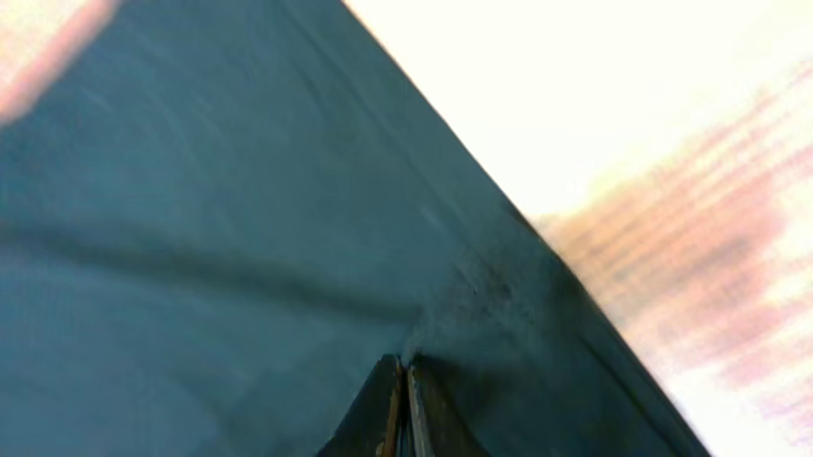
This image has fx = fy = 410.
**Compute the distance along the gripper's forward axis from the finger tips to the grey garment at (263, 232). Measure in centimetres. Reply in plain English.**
Counting only the direction the gripper points, the grey garment at (263, 232) is ahead of the jaw tips by 7.9 centimetres.

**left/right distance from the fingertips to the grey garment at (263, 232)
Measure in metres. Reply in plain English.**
The TCP must translate sideways to align with the grey garment at (263, 232), by 0.057 metres to the left.

